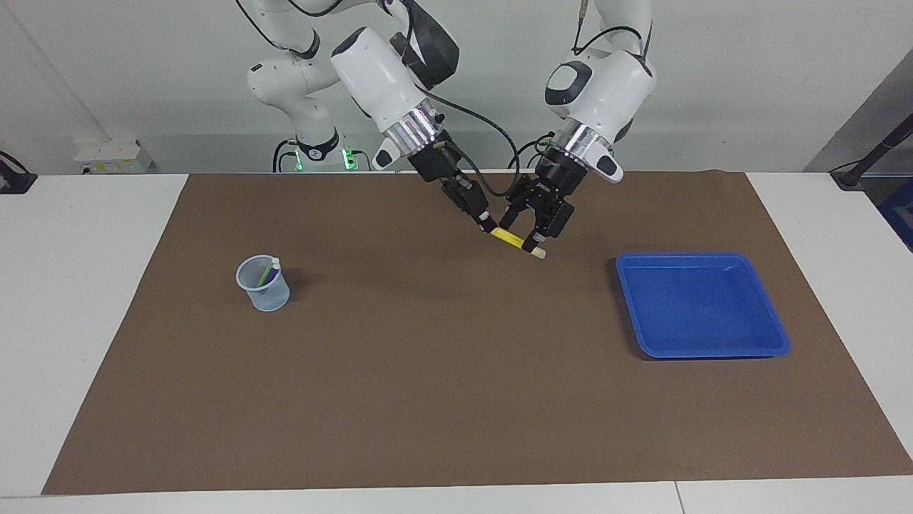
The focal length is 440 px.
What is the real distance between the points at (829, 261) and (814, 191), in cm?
25.8
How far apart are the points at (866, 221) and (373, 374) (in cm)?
134.3
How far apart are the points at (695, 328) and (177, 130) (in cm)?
203.1
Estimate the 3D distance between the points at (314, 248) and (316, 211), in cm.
12.3
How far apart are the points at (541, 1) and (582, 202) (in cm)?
78.5
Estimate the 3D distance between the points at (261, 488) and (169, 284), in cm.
52.5
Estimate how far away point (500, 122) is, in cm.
189.9
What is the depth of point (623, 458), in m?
0.809
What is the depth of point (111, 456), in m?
0.800
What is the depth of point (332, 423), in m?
0.842
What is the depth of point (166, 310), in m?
0.969
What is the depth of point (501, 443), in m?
0.827
